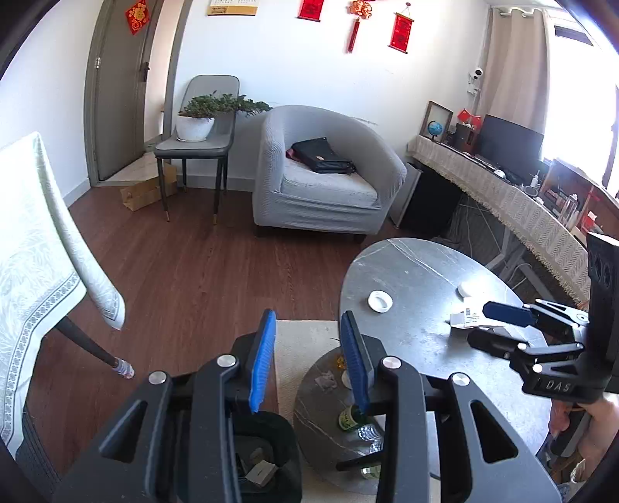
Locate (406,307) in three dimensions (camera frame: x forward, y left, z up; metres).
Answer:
(0.308, -0.139, -0.071)

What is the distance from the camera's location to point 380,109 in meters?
1.359

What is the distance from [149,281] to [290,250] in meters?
0.707

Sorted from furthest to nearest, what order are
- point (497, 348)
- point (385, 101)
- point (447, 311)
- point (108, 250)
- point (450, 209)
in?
point (450, 209), point (385, 101), point (108, 250), point (447, 311), point (497, 348)

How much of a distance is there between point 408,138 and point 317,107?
72.5 centimetres

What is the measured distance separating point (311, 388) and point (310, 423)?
0.099m

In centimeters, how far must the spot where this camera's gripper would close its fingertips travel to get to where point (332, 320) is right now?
82.1

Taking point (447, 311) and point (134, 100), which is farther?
point (134, 100)

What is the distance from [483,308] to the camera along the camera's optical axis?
0.590ft

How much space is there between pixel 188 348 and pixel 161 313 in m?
0.190

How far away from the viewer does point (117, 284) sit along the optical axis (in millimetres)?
781

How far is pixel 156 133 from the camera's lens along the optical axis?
2.201 metres

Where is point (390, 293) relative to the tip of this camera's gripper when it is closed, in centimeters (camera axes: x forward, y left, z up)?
(19.4, -12.0, -1.8)

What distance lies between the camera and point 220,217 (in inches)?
51.83

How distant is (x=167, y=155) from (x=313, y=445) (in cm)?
129.8

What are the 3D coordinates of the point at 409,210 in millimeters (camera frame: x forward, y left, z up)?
(1587, -737, 330)

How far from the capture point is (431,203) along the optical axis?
1.541 meters

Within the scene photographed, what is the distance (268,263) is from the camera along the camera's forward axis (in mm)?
1102

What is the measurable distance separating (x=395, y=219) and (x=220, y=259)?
1.280 metres

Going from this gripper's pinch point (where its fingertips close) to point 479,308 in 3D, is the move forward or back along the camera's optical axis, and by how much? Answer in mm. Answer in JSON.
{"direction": "forward", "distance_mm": 128}

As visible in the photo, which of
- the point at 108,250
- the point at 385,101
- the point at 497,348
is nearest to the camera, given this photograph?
the point at 497,348

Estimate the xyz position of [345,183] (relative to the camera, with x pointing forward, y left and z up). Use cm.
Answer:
(110.7, -18.3, 35.3)

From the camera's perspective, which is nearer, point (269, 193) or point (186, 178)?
point (269, 193)

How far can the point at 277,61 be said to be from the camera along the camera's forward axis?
1.095m

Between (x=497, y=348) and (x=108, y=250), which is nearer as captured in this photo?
(x=497, y=348)

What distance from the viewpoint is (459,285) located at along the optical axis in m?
0.367

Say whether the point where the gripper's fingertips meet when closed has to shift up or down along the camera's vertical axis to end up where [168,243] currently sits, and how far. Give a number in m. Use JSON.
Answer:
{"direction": "up", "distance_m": 0.101}
